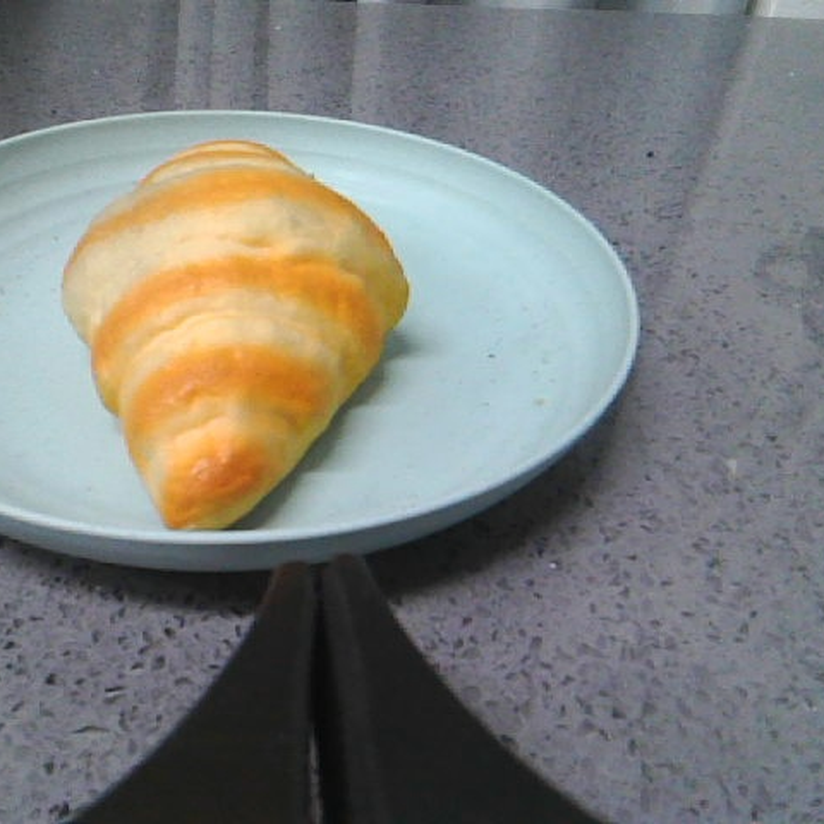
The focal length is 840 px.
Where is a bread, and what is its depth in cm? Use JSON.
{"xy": [230, 318], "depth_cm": 17.6}
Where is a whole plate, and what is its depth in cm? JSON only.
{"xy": [514, 311], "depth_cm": 24.3}
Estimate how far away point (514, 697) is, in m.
0.150
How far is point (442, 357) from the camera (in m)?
0.227
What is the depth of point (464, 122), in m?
0.374
